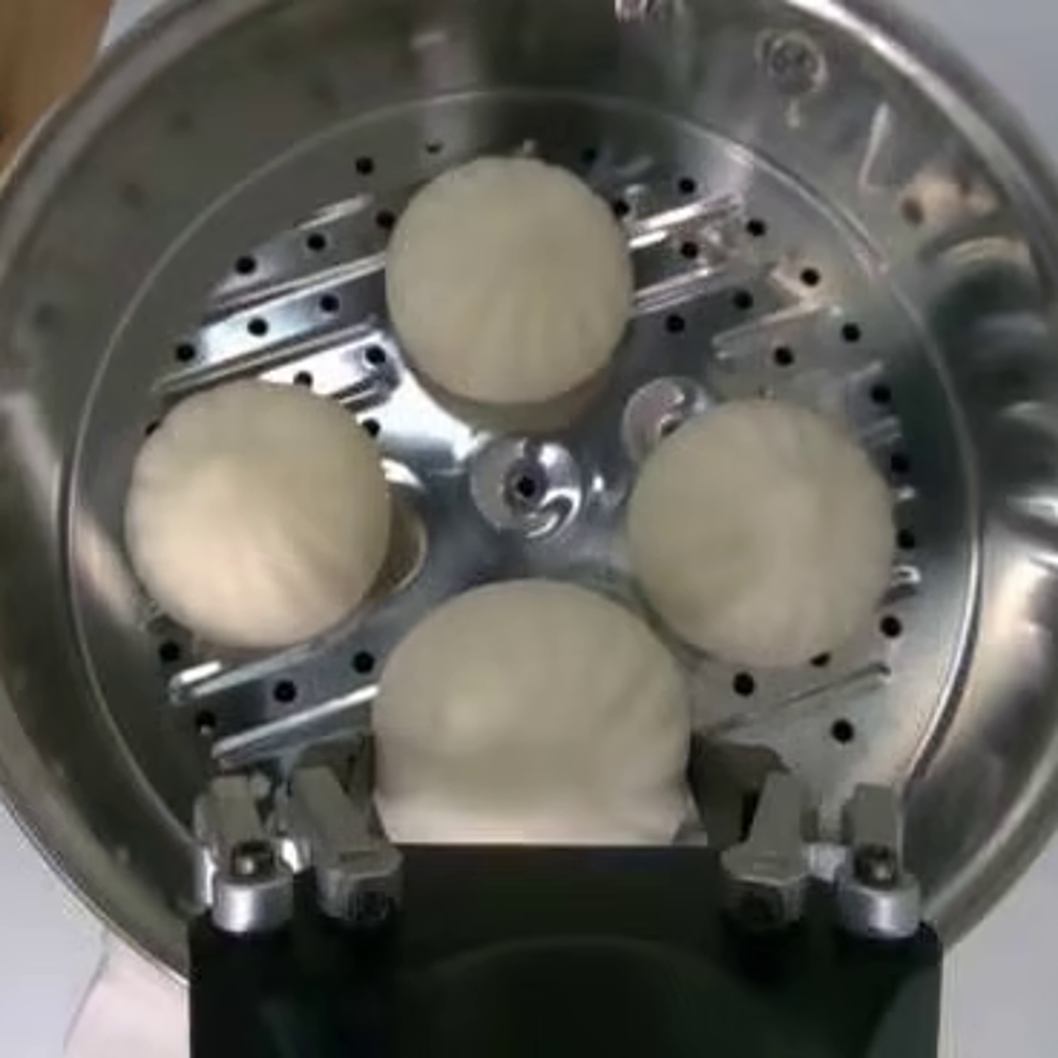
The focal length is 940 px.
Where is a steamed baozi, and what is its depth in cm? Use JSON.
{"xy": [530, 705], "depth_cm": 22.3}
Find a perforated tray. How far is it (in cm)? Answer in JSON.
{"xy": [536, 484], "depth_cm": 29.8}
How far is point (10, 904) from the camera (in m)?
0.40
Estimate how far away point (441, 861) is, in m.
0.16
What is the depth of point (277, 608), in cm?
25.7
